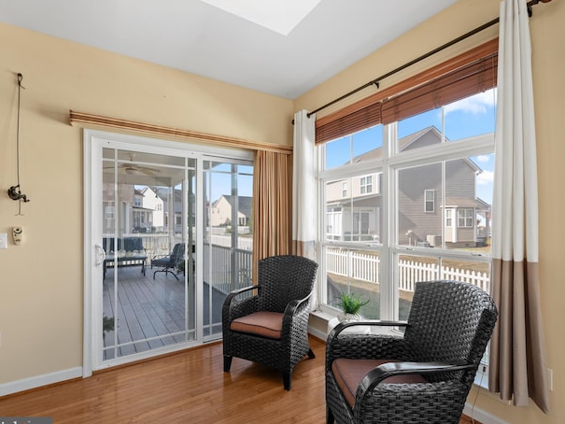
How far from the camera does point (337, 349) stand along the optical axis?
184cm

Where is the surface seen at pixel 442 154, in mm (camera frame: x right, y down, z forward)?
(1212, -435, 2252)

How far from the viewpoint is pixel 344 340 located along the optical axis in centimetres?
185

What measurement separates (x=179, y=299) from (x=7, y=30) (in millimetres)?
2679

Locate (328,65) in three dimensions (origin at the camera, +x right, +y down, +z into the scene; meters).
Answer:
(0.46, -1.47, 2.99)

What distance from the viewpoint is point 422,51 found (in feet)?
7.70

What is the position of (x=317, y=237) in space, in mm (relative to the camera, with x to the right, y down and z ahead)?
(418, 306, 3467)

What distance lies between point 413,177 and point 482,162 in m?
0.54

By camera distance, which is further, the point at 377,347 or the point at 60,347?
the point at 60,347

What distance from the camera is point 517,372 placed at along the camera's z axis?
1632 millimetres

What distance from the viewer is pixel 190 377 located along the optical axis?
246 cm

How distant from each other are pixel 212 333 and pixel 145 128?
2255mm

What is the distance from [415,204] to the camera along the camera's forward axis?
250 centimetres

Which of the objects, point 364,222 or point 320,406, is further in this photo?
point 364,222

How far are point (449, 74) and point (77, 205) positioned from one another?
313cm

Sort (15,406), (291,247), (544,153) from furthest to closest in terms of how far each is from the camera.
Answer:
(291,247) > (15,406) > (544,153)

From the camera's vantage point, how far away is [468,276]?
213 cm

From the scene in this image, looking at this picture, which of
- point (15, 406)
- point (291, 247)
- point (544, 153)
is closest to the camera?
point (544, 153)

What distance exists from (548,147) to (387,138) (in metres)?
1.18

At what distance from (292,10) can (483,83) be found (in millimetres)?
1424

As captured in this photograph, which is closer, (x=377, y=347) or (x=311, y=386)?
(x=377, y=347)

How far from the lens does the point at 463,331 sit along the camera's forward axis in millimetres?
1548

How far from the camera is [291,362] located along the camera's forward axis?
2341 mm
